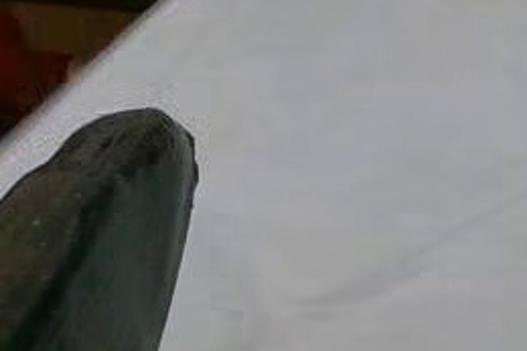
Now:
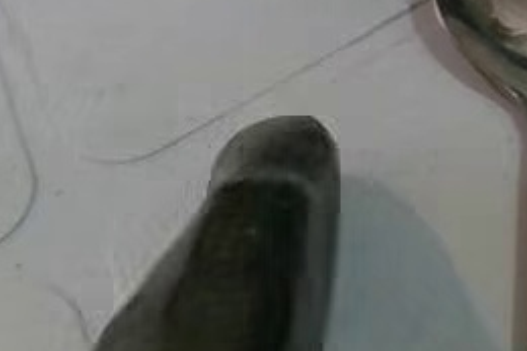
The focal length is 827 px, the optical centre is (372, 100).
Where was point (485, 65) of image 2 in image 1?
out of view
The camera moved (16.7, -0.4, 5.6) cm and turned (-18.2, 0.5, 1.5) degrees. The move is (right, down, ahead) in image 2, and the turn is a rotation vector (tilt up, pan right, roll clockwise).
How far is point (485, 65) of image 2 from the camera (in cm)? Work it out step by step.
Match in image 1: out of view, so can't triangulate
Depth by eye ≈ 12.0 cm
